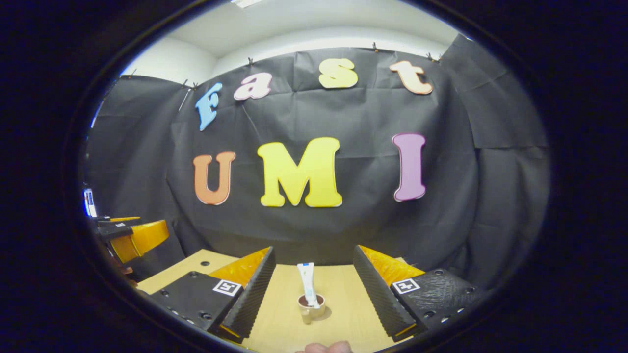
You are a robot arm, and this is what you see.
> Distance from the light wooden desktop at (338, 294) to the black cloth wall at (343, 220) (mm)?
338 mm
> what depth is the black cloth wall at (343, 220) at
Measure in mm.
601 mm
> Depth to the spot at (380, 147), please. Measure in mm.
598 mm
> what is distance of the spot at (280, 118) to the camera
Measure in mm.
658 mm
